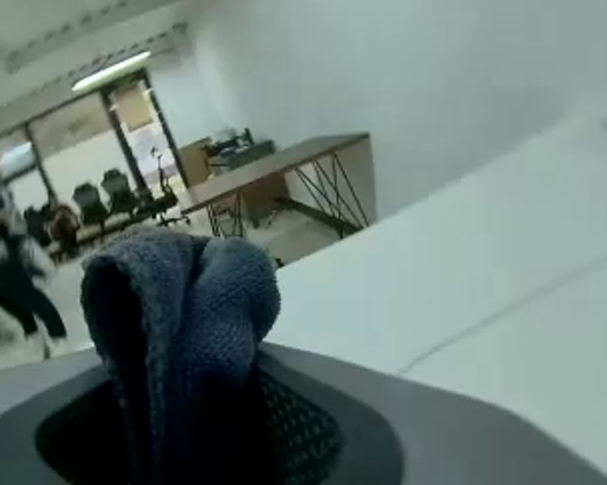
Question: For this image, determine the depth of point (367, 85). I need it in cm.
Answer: ~128.2 cm

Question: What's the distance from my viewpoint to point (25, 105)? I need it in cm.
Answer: ~275.3 cm

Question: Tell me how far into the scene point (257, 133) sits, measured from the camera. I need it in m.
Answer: ~2.809 m

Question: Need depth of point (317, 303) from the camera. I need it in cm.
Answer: ~37.8 cm

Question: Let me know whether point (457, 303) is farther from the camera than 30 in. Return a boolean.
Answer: False

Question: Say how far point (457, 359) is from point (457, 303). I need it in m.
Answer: ~0.069 m

